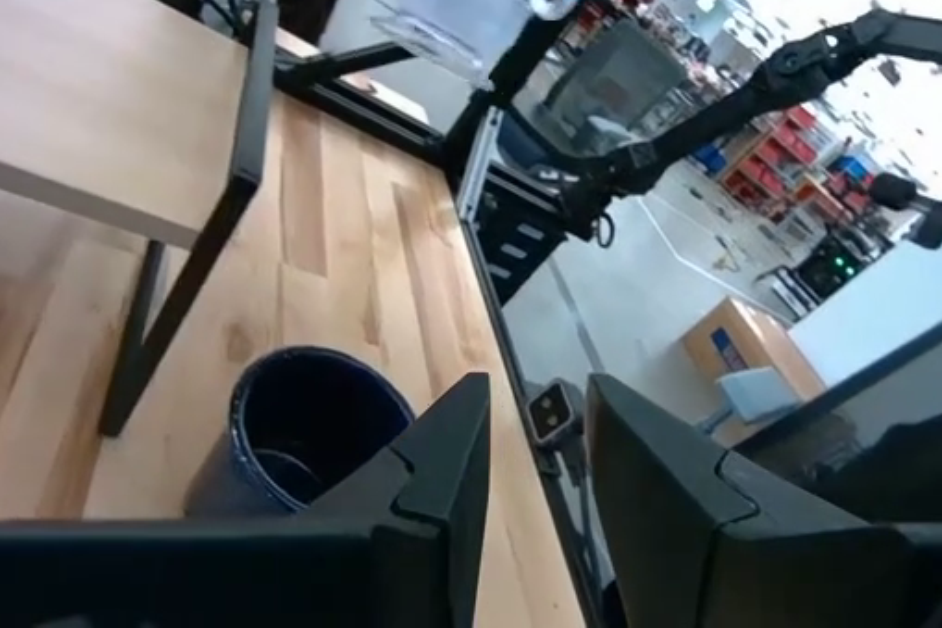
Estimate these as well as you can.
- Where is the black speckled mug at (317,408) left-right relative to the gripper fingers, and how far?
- To be in line with the black speckled mug at (317,408), the fingertips should slide 4.3in left.
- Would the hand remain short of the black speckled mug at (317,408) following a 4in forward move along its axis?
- Yes.
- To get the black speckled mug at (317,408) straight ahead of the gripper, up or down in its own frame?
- In the gripper frame, pointing straight at the black speckled mug at (317,408) requires the gripper to move down.
